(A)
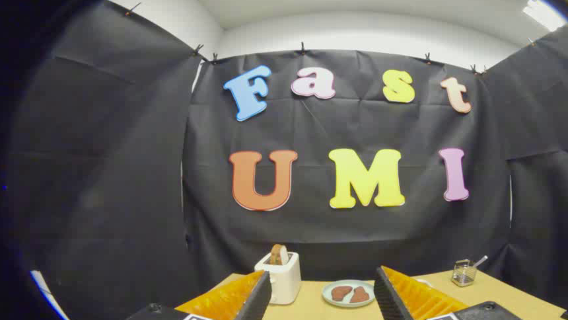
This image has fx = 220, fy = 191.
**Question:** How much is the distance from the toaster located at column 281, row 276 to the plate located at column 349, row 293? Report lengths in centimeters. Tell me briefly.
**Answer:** About 23.1 centimeters.

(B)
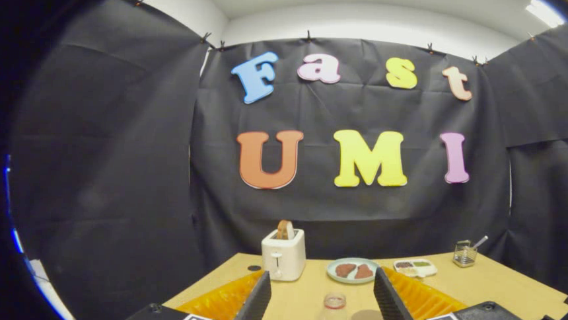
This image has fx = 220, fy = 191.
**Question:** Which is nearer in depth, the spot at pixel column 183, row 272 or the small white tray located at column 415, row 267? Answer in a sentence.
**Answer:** The small white tray located at column 415, row 267 is closer.

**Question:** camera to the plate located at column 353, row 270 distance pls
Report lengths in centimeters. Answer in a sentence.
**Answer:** I'd estimate 58.5 centimeters.

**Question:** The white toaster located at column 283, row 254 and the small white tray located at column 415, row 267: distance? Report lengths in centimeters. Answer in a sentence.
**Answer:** My estimate is 46.8 centimeters.

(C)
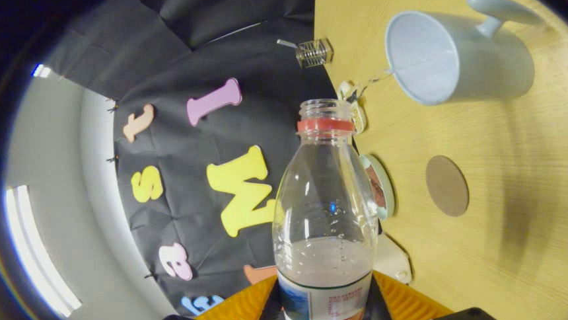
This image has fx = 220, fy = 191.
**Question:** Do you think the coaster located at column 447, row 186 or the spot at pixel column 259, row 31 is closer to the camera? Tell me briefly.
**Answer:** the coaster located at column 447, row 186

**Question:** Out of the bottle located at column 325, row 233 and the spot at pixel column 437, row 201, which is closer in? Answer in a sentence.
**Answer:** That would be the bottle located at column 325, row 233.

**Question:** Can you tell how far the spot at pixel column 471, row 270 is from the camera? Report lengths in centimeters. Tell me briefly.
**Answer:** 17.6 centimeters from the camera.

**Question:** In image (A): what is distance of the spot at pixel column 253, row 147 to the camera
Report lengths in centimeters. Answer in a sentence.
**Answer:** It's about 105.9 centimeters away.

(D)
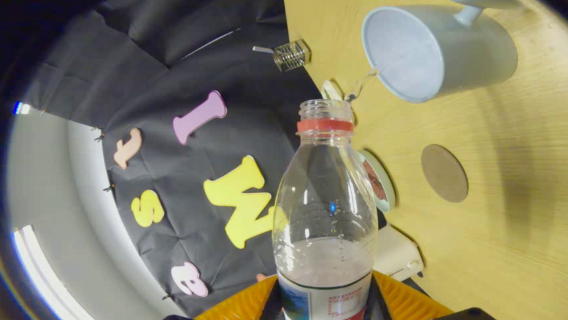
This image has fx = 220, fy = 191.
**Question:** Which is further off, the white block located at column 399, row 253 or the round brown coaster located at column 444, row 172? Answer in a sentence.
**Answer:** That's the white block.

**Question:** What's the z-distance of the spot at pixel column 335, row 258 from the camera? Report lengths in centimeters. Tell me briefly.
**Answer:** About 9.2 centimeters from the camera.

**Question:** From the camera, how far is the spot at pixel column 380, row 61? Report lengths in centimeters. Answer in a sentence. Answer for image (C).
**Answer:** Its depth is about 32.2 centimeters.

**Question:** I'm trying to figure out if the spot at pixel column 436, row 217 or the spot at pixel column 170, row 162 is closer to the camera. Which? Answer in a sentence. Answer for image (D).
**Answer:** The spot at pixel column 436, row 217 is closer.

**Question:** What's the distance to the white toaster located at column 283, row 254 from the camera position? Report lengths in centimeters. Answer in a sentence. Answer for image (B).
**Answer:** The depth is 61.2 centimeters.

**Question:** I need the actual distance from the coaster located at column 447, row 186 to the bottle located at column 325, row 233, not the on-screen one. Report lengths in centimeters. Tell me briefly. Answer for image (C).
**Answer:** Around 24.2 centimeters, point to point.

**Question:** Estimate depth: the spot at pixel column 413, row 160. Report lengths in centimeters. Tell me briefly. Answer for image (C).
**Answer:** 31.5 centimeters from the camera.

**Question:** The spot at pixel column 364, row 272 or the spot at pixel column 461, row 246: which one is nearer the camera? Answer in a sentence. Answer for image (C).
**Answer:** That would be the spot at pixel column 364, row 272.

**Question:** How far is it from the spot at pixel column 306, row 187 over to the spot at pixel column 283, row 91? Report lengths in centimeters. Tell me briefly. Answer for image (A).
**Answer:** Around 60.3 centimeters, point to point.

